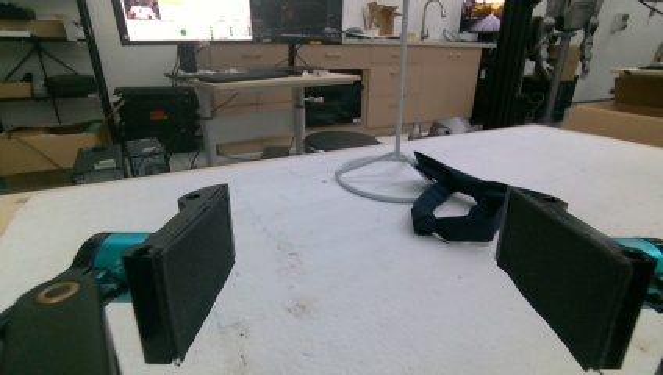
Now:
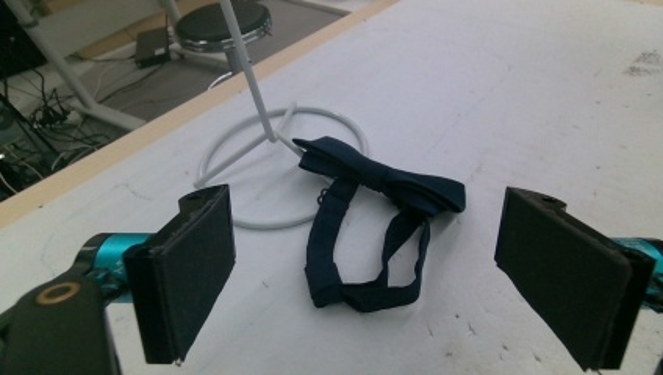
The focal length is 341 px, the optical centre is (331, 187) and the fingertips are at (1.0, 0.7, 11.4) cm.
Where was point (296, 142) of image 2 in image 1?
[416, 154]
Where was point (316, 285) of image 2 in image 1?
[418, 214]
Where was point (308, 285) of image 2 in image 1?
[412, 218]
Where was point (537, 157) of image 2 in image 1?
[601, 209]
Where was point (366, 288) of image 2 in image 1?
[456, 220]
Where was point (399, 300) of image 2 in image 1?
[478, 235]
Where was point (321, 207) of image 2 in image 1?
[425, 191]
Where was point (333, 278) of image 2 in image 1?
[431, 214]
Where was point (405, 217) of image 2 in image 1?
[486, 205]
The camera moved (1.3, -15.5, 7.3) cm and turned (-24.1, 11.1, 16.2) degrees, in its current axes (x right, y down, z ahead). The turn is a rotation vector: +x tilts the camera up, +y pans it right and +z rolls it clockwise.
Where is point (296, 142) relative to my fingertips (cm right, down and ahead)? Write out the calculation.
Match in image 1: (416, 154)
Lens distortion: small
With the camera's turn undone = (416, 154) rotated by (24.1, -11.1, -16.2) degrees = (320, -19)
Shift in y = -19 - 142 = -161 px
Pixels from centre = -19 - 187 = -206 px
Depth = (focal length · move down - pixels from centre · move ahead) / shift = (341 · (-15.5) - (-206) · 7.3) / (-161) = (-5285.5 - (-1503.8)) / (-161) = -3781.7 / (-161) = 23.5 cm
Right of the camera = (x - centre x) · depth / focal length = (296 - 331) · 23.5 / 341 = -2.4 cm
Down from the camera = (y - centre y) · depth / focal length = (142 - 187) · 23.5 / 341 = -3.1 cm
Offset = (right, down, depth) - fingertips = (-2.4, -3.1, 23.5) - (1.0, 0.7, 11.4) = (-3.4, -3.8, 12.1) cm
Between the fingers? no
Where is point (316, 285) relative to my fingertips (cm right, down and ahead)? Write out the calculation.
Match in image 1: (418, 214)
Lens distortion: small
With the camera's turn undone = (418, 214) rotated by (24.1, -11.1, -16.2) degrees = (337, 51)
Shift in y = 51 - 285 = -234 px
Pixels from centre = 51 - 187 = -136 px
Depth = (focal length · move down - pixels from centre · move ahead) / shift = (341 · (-15.5) - (-136) · 7.3) / (-234) = (-5285.5 - (-992.8)) / (-234) = -4292.7 / (-234) = 18.3 cm
Right of the camera = (x - centre x) · depth / focal length = (316 - 331) · 18.3 / 341 = -0.8 cm
Down from the camera = (y - centre y) · depth / focal length = (285 - 187) · 18.3 / 341 = 5.3 cm
Offset = (right, down, depth) - fingertips = (-0.8, 5.3, 18.3) - (1.0, 0.7, 11.4) = (-1.8, 4.6, 6.9) cm
Between the fingers? no
